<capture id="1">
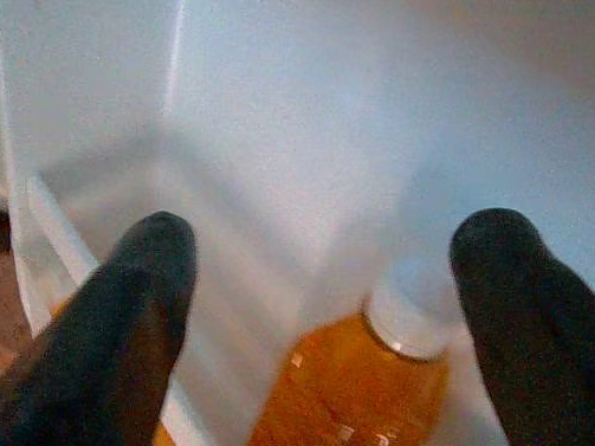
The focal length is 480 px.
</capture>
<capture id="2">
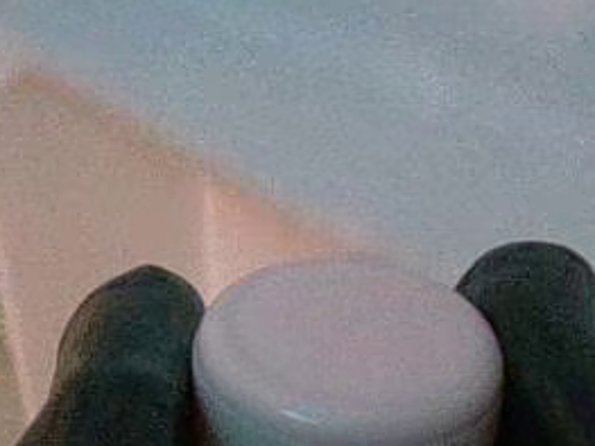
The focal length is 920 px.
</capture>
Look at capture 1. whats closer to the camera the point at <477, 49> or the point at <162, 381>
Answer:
The point at <162, 381>
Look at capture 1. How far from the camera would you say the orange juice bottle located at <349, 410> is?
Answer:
0.157m
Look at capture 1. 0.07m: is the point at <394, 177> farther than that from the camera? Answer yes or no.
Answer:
Yes
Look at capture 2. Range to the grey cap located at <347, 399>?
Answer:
0.073m
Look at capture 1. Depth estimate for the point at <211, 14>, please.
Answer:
0.223m
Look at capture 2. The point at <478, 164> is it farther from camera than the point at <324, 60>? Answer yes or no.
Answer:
No
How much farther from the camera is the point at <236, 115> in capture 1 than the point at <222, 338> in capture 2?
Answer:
0.151m
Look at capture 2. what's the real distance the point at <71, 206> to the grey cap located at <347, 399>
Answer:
0.281m
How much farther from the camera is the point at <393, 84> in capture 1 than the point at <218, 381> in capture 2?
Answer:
0.089m
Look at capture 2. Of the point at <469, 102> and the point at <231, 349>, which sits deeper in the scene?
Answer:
The point at <469, 102>
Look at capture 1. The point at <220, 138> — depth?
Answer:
0.247m
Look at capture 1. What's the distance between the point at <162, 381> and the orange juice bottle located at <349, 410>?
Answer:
0.095m
